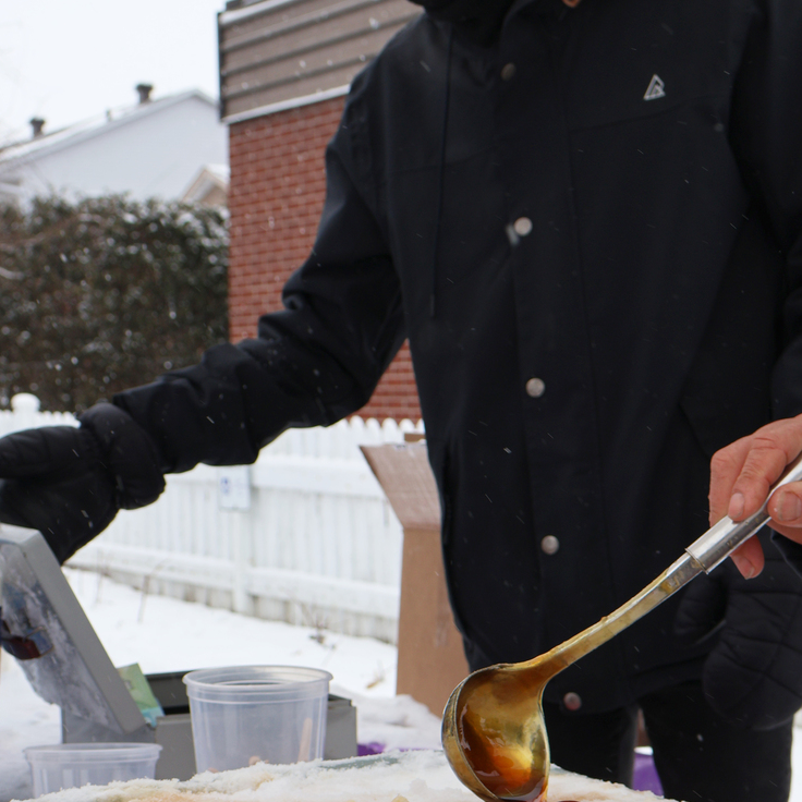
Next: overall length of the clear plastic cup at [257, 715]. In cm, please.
12.6cm

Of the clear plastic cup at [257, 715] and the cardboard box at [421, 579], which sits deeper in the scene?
the cardboard box

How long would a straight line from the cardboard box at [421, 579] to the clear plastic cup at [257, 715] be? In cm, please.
87.2cm

